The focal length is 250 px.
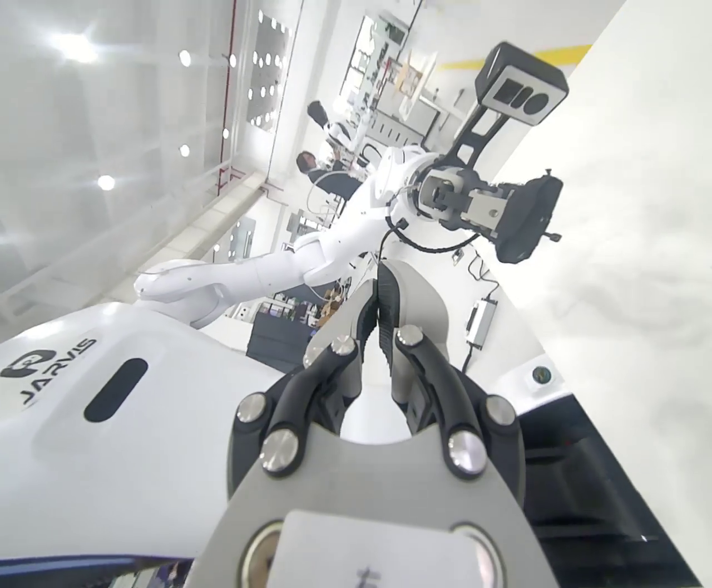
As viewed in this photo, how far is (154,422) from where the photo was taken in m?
0.267

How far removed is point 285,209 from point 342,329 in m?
7.269

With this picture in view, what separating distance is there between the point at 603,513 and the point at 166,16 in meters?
7.143

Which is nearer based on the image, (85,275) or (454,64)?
(454,64)

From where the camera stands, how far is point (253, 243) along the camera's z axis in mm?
6479

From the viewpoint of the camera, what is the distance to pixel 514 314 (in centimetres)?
121.7

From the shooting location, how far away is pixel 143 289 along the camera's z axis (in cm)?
42.3

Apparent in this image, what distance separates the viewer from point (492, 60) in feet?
0.636

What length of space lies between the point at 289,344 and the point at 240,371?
4718 mm

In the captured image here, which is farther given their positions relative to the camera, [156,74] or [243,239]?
[243,239]

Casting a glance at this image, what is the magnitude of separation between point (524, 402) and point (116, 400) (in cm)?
83.8

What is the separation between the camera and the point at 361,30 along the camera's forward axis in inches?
201.85

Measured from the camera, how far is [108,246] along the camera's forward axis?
4.430 metres

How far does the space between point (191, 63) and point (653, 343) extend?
23.893 feet

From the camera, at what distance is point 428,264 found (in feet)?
7.458

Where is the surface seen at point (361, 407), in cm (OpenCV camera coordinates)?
(-2.4, 20.3, 37.7)

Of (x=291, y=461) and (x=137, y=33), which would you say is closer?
(x=291, y=461)

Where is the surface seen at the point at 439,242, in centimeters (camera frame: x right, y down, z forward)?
(55.6, -29.0, 221.9)

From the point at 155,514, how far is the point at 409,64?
3.168m

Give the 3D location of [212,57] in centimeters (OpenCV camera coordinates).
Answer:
(-345.3, -455.4, 519.9)

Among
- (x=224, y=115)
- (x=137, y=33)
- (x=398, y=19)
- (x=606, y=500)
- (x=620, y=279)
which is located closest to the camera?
(x=620, y=279)

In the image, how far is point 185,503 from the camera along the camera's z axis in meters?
0.253

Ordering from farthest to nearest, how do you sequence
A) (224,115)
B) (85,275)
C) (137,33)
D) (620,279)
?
(224,115) → (85,275) → (137,33) → (620,279)
